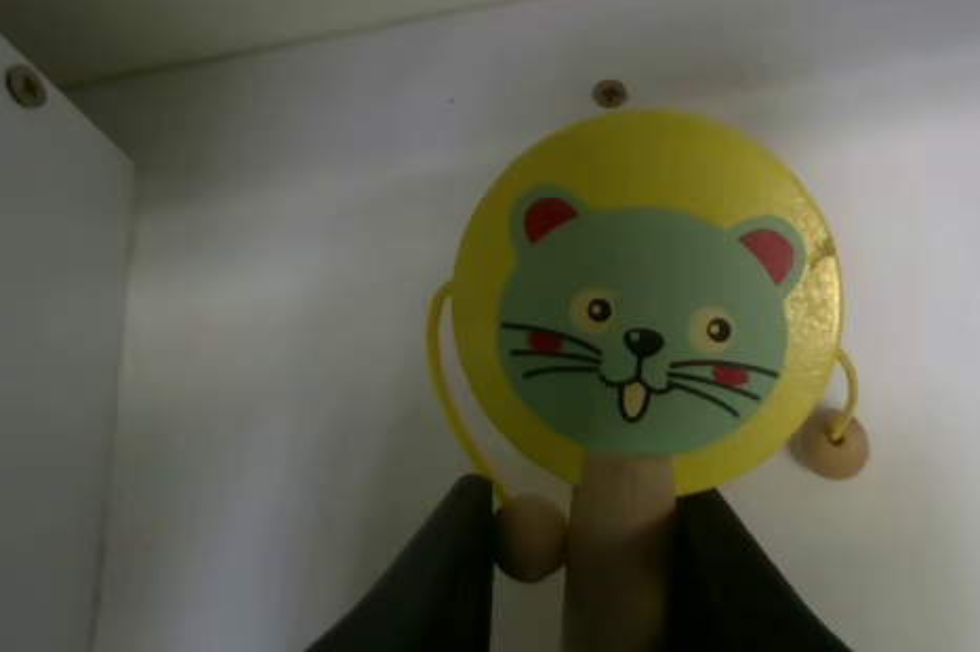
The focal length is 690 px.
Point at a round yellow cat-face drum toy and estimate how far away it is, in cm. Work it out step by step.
Pixel: (646, 284)
Opposite edges: (618, 115), (654, 456)
Apparent span = sqrt((654 - 618)^2 + (456 - 115)^2) = 343 px
Real span ≈ 4.4 cm
Distance from the camera = focal length * real span / apparent span = 690 * 4.4 / 343 = 8.9 cm
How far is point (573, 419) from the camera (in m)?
0.087
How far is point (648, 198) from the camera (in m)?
0.086
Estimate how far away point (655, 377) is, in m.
0.085
